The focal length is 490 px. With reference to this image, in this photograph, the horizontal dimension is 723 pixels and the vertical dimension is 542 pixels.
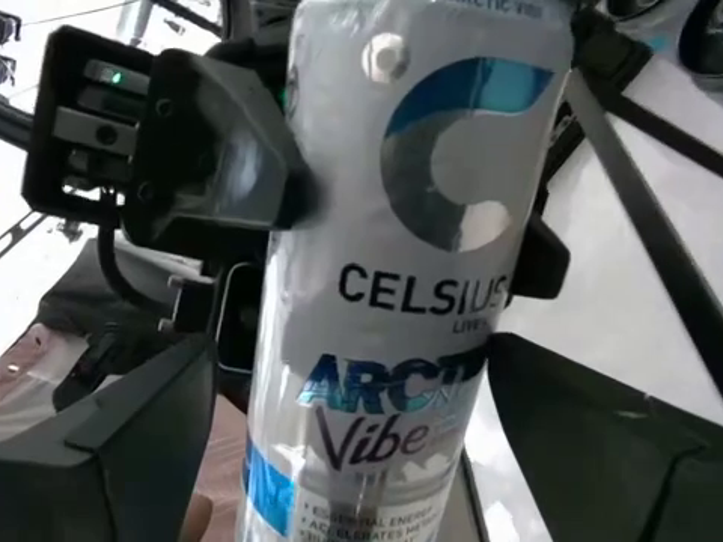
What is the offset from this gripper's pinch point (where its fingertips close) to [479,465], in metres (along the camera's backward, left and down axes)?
(-0.379, -0.114, 0.173)

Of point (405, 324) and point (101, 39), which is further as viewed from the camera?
point (101, 39)

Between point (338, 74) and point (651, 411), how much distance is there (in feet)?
0.221

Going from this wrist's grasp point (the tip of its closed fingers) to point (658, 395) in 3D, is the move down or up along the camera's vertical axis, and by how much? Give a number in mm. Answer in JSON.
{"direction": "down", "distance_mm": 68}

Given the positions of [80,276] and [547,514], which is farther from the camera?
[80,276]

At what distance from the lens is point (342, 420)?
9.3 cm

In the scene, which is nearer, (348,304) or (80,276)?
(348,304)

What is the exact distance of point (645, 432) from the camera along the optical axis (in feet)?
0.209

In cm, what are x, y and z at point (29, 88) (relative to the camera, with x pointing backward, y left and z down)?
(-267.1, 194.6, -107.4)

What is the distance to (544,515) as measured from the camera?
0.269ft

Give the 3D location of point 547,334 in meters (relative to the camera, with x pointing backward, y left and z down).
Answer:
(-0.481, -0.175, 0.061)

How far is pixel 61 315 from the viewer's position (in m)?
1.698

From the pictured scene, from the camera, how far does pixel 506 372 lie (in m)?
0.090

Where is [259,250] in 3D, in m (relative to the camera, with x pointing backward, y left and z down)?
(-0.169, 0.036, -0.007)

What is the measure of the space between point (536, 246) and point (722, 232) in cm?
33.3

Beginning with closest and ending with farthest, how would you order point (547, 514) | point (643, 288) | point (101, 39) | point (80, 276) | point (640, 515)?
point (640, 515) → point (547, 514) → point (101, 39) → point (643, 288) → point (80, 276)

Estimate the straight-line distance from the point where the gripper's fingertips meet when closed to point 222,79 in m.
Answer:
0.071

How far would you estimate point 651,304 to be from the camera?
1.287ft

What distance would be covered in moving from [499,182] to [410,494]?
0.064 meters

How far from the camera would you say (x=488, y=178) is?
0.084 metres

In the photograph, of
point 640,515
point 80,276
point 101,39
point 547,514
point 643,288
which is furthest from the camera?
point 80,276

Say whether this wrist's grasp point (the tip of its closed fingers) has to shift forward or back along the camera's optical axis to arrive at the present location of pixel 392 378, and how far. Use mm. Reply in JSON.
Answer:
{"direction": "back", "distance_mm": 19}

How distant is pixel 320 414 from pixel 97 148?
0.345 feet

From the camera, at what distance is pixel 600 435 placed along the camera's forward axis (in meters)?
0.068

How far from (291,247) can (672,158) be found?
1.465 ft

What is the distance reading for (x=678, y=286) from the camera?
157mm

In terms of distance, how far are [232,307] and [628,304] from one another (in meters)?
0.354
